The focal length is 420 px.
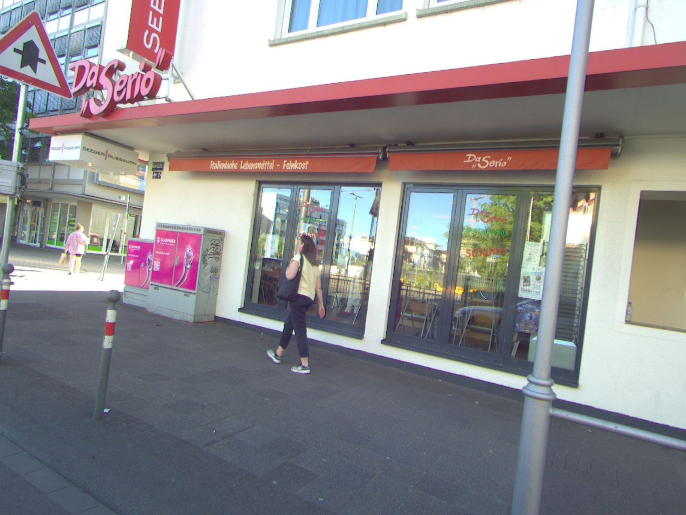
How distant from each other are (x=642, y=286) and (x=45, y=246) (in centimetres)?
3095

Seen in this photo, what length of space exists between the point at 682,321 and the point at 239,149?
26.0ft

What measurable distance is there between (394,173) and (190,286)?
430cm

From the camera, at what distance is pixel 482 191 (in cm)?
582

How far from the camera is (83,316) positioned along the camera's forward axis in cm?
752

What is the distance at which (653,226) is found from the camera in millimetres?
6348

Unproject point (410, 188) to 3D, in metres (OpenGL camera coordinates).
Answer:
(1.03, 1.01, -6.43)

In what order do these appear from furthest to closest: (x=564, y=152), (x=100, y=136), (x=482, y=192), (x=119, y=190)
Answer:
(x=119, y=190), (x=100, y=136), (x=482, y=192), (x=564, y=152)

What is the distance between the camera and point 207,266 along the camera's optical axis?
8032mm

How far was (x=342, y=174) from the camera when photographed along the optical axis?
6752mm

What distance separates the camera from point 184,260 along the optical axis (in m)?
8.15

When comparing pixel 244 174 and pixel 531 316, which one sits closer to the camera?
pixel 531 316

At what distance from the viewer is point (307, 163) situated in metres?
6.96

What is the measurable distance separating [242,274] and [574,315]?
558 cm

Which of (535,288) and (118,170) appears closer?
(535,288)

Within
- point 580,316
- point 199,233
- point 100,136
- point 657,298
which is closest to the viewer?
point 580,316

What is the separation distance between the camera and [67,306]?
8354 mm

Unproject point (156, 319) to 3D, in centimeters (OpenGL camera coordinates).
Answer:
(-345, -112, -798)

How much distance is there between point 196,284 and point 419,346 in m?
4.30

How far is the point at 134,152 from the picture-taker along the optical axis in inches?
382

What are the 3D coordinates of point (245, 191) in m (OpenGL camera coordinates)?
(-1.86, 1.20, -8.19)

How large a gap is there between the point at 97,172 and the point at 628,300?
34.6ft

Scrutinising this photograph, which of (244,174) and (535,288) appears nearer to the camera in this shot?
(535,288)
